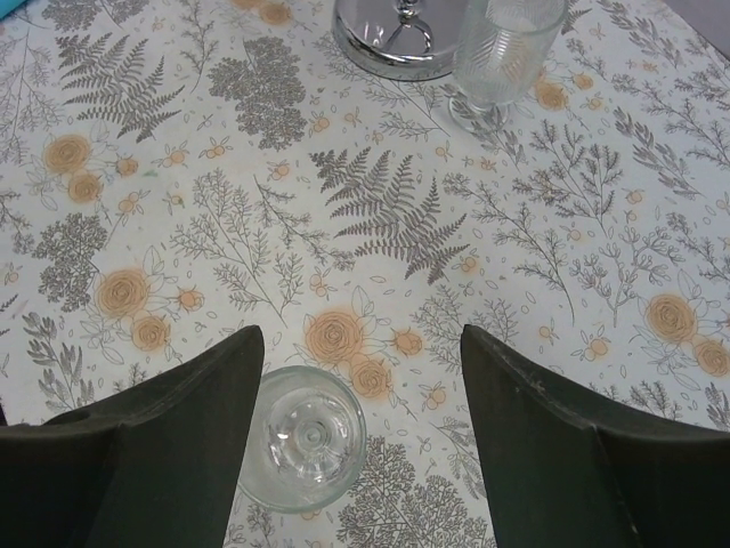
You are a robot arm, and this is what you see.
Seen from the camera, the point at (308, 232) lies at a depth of 37 centimeters.
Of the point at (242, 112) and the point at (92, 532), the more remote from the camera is the point at (242, 112).
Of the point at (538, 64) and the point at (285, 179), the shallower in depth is the point at (538, 64).
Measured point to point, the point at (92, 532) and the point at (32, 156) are 44 centimeters apart.
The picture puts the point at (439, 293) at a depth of 35 centimeters.
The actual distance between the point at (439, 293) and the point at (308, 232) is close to 12 centimeters.
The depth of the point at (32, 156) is 39 centimeters.
